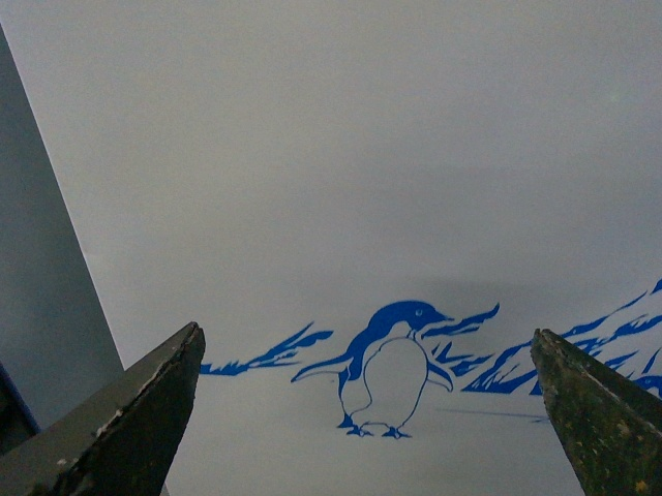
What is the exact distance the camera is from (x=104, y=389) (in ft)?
0.241

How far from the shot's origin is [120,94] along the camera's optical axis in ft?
0.621

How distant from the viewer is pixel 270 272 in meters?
0.232

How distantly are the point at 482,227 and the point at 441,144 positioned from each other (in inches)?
1.94

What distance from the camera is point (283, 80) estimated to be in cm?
18.1

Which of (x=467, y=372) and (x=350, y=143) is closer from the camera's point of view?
(x=350, y=143)

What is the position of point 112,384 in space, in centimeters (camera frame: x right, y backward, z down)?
(-4.0, -7.5, 2.4)

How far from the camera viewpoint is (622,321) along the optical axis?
23.4cm

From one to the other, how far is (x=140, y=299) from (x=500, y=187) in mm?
213

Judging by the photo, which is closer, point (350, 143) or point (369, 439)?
point (350, 143)

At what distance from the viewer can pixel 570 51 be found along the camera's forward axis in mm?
167

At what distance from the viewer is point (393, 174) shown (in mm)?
198

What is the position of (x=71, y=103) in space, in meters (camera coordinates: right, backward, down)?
(-0.122, -0.193, -0.071)

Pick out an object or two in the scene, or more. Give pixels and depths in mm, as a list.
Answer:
- blue penguin decal (388, 366): 263 mm

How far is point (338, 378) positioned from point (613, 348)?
0.168 meters

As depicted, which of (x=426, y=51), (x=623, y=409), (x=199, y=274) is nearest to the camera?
(x=623, y=409)

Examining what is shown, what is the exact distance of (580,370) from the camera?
8.3 cm

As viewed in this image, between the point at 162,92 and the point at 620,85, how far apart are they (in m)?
0.199
